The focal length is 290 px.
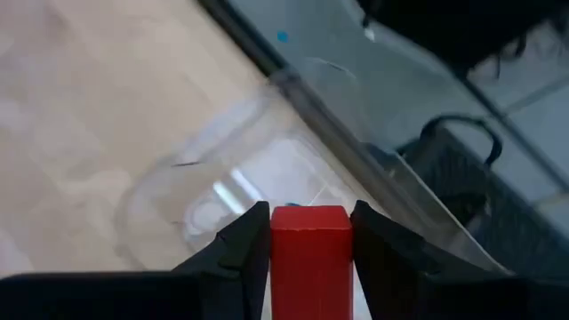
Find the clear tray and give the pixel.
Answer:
[223, 196]

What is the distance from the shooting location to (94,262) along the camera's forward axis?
231 millimetres

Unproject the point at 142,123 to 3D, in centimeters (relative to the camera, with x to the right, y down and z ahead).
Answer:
(-13.0, -3.5, 26.2)

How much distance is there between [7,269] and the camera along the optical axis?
0.218 m

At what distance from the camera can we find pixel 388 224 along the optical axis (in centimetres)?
8.3

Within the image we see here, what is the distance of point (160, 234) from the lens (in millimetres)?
245

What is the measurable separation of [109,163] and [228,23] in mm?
175

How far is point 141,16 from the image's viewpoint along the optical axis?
0.930 ft

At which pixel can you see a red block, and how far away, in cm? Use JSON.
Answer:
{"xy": [310, 259], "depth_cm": 9.4}

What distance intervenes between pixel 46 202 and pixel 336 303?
25.3 cm

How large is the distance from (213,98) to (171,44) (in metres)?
0.069

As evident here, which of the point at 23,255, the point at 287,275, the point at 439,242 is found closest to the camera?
the point at 287,275

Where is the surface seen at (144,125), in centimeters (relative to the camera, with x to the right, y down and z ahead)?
(-12.8, -3.3, 26.2)

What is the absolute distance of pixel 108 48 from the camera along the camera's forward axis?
0.270 meters

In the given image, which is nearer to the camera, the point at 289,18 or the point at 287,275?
the point at 287,275

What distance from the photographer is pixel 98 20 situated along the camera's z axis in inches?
10.78

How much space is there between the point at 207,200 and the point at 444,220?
22.6cm

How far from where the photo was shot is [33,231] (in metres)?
0.227
